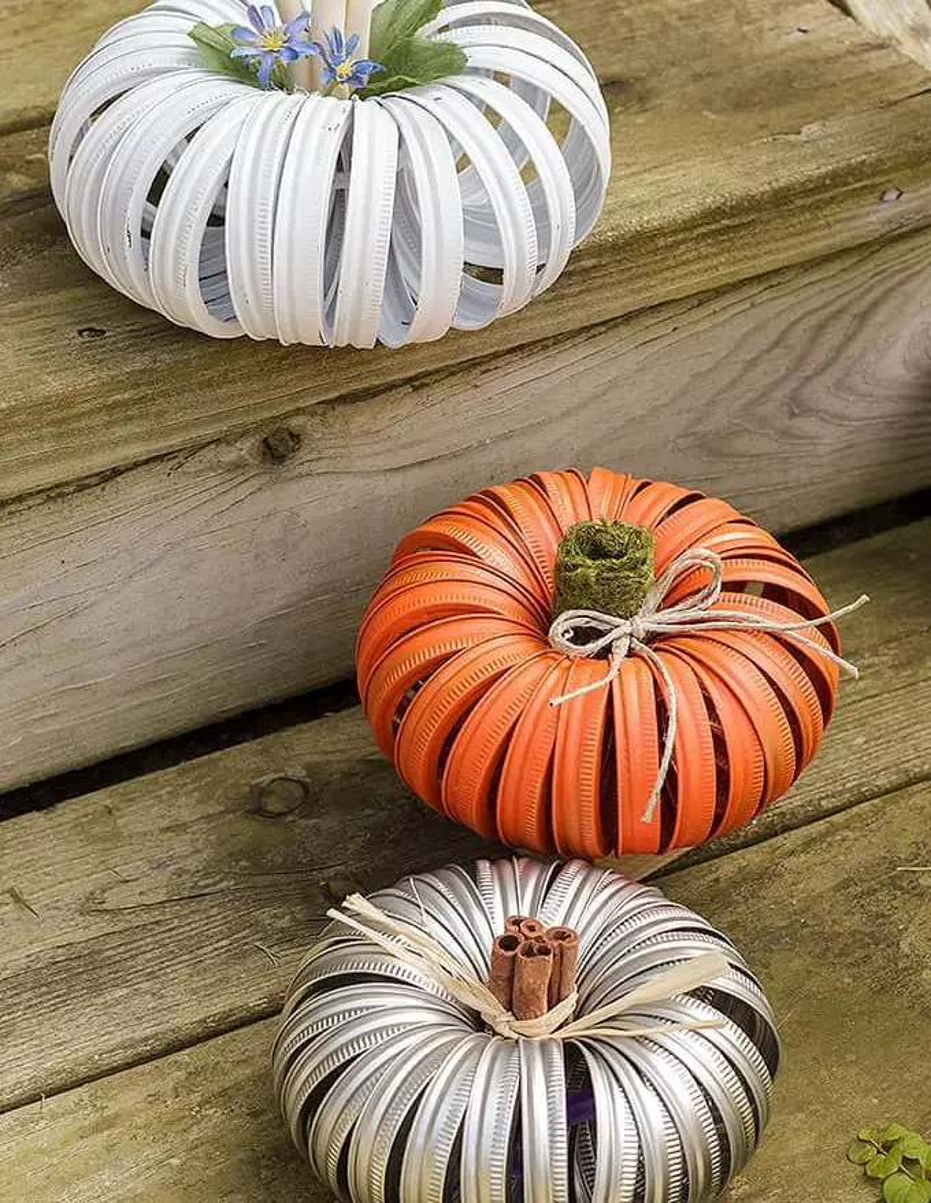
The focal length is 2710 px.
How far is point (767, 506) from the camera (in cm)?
108.1
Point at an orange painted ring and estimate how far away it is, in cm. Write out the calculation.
Location: (581, 765)
Edge pixels: (577, 855), (585, 661)
Apparent size = √((585 − 577)² + (855 − 661)²) = 194 px
Physical size ≈ 6.1 cm
Depth = focal length × physical size / apparent size = 2710 × 6.1 / 194 = 85.2 cm
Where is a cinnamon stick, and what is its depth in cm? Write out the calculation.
Location: (563, 963)
Edge pixels: (559, 1002), (566, 928)
Apparent size = √((566 − 559)² + (1002 − 928)²) = 74 px
Physical size ≈ 2.2 cm
Depth = focal length × physical size / apparent size = 2710 × 2.2 / 74 = 80.6 cm
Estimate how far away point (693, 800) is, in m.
0.861
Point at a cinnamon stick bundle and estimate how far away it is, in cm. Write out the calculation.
Location: (504, 968)
Edge pixels: (501, 1005), (507, 932)
Apparent size = √((507 − 501)² + (1005 − 932)²) = 73 px
Physical size ≈ 2.1 cm
Depth = focal length × physical size / apparent size = 2710 × 2.1 / 73 = 78.0 cm
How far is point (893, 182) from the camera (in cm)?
99.9
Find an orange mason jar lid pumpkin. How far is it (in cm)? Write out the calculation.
Location: (598, 665)
Edge pixels: (356, 652), (849, 669)
Apparent size = √((849 − 356)² + (669 − 652)²) = 493 px
Physical size ≈ 15.8 cm
Depth = focal length × physical size / apparent size = 2710 × 15.8 / 493 = 86.9 cm
